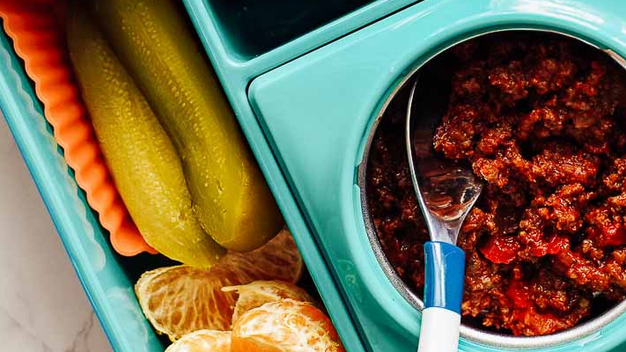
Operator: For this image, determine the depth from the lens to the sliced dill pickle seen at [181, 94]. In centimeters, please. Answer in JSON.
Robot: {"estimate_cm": 50.9}
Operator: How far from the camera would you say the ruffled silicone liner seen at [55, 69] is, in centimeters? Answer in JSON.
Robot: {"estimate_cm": 52.2}
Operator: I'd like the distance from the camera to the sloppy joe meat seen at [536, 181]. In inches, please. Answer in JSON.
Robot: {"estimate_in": 18.5}
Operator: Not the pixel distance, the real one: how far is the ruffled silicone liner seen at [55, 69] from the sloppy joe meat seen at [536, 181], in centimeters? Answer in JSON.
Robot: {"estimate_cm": 16.1}
